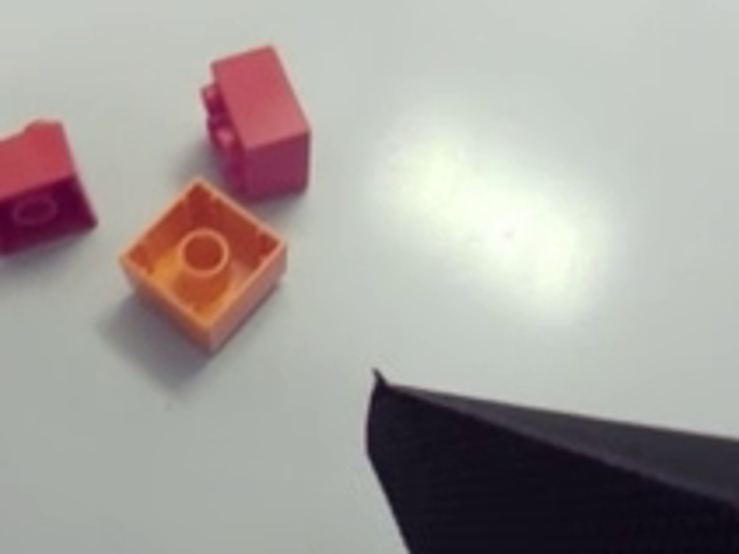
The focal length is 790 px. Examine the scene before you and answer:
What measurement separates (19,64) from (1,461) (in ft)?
0.445

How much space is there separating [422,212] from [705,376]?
10.2 centimetres

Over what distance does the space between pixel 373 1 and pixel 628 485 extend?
233mm

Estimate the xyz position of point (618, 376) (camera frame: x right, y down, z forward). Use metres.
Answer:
(0.074, 0.029, 0.225)

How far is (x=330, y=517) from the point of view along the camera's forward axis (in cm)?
20.2

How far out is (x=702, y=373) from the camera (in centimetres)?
22.8

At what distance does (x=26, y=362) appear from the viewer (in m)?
0.206

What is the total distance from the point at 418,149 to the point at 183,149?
73 millimetres

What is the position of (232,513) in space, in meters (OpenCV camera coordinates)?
(-0.033, 0.062, 0.199)

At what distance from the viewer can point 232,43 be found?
0.255m

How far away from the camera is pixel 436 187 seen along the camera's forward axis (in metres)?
0.241

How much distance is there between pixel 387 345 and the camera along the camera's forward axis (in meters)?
0.221

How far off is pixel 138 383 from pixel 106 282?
3.2cm

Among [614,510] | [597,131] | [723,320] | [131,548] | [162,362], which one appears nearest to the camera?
[614,510]

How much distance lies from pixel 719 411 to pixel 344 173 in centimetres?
13.8

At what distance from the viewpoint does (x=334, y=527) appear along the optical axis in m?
0.201

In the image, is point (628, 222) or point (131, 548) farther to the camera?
point (628, 222)

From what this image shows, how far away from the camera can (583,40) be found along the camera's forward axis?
270 millimetres

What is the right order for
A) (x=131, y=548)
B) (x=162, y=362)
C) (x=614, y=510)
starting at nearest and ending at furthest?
(x=614, y=510) < (x=131, y=548) < (x=162, y=362)

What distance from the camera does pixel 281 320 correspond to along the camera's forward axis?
220 mm

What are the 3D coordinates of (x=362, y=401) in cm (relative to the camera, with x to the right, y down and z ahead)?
(-0.1, 3.3, 21.4)

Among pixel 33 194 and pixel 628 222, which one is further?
pixel 628 222

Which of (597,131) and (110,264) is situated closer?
(110,264)
